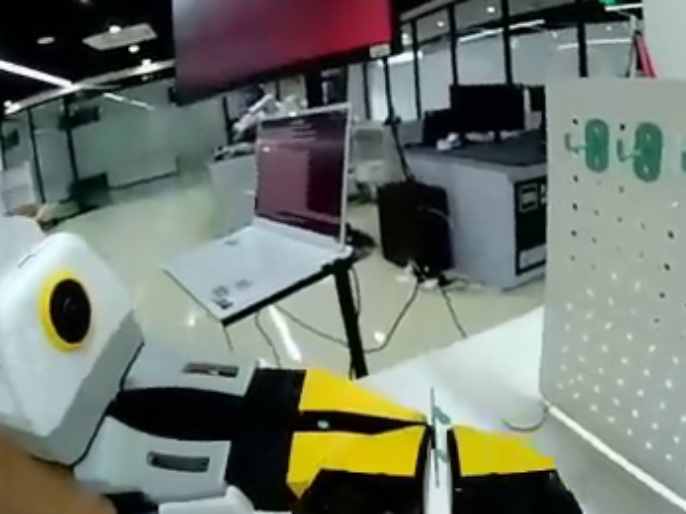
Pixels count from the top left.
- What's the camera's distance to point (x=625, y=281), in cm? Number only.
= 28.9
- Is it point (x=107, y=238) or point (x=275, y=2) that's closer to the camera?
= point (x=275, y=2)
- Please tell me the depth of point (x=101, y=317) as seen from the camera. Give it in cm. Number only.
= 14.8
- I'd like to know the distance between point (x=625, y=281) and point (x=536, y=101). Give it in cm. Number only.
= 378.2
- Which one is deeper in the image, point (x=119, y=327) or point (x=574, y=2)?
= point (x=574, y=2)
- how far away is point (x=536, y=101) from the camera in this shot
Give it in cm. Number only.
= 341.0
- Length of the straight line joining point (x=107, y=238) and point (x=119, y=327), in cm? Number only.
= 554.9
